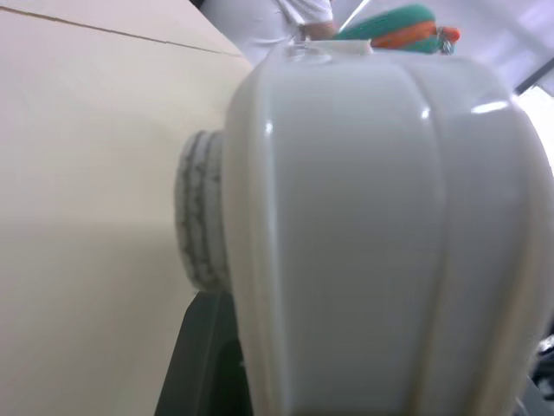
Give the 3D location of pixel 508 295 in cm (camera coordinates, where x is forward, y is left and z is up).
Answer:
(4.9, -3.4, -1.2)

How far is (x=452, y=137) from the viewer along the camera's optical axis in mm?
50

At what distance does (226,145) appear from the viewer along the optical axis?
5.2 centimetres

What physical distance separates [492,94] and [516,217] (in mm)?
19

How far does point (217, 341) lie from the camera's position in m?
0.061

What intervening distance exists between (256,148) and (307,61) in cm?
2.1

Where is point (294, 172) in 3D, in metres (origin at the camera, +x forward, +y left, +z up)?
(0.047, -0.002, 0.005)

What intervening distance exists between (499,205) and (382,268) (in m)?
0.019

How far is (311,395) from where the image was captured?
2.02 inches

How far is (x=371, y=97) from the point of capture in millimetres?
53

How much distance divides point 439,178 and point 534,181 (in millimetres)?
12

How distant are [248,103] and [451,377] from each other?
0.052 meters

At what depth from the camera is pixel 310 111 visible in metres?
0.051

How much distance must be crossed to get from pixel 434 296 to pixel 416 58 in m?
0.040

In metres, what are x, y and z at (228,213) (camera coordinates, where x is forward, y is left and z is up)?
(0.050, 0.007, -0.001)

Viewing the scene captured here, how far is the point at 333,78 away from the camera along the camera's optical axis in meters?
0.054

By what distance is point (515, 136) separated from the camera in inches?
1.93

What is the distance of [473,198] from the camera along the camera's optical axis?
4.8cm
